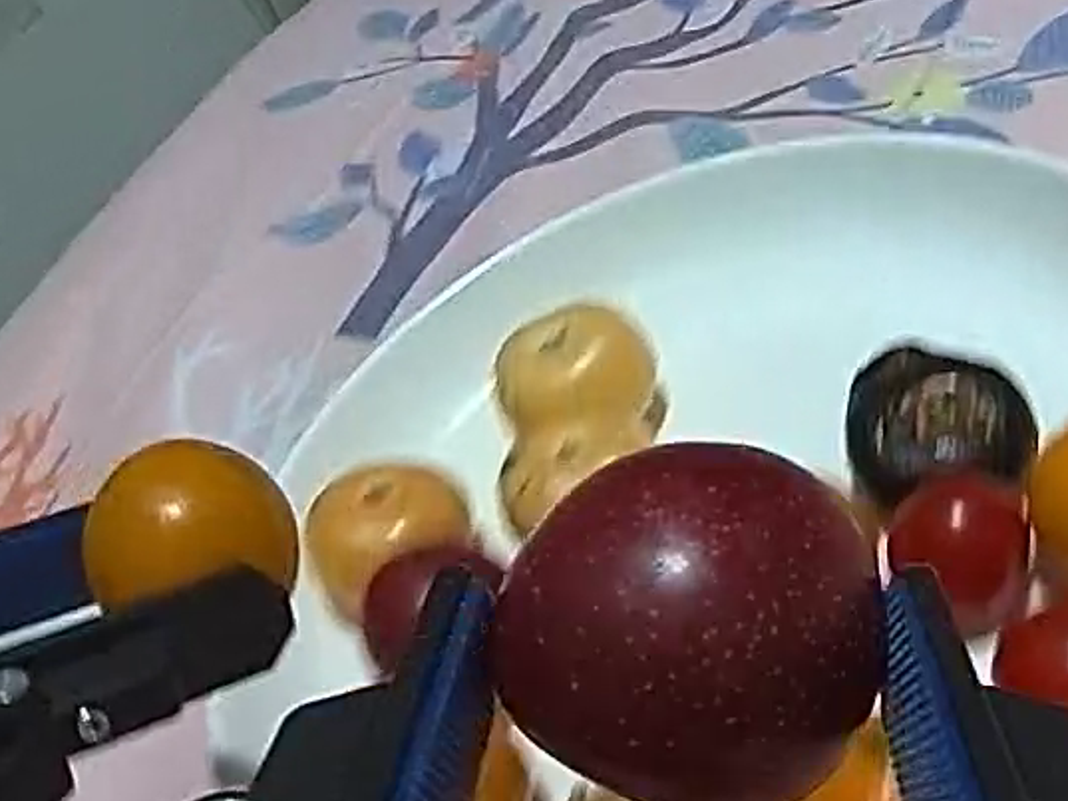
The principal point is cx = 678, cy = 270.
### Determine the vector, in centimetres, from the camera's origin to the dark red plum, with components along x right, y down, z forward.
0.0, 3.3, 10.6

